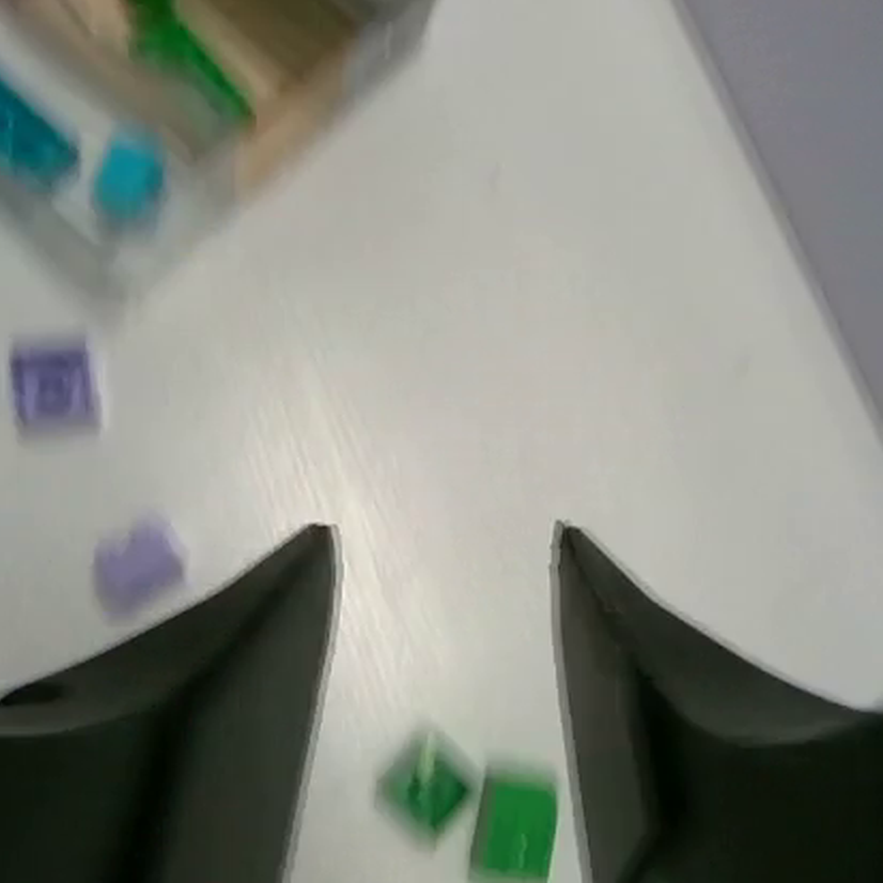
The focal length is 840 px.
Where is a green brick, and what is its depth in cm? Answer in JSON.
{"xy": [518, 809], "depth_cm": 37.8}
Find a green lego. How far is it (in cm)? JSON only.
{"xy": [163, 39], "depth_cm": 41.3}
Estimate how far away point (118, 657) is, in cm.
8.7
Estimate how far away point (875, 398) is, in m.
0.493
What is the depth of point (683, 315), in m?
0.466
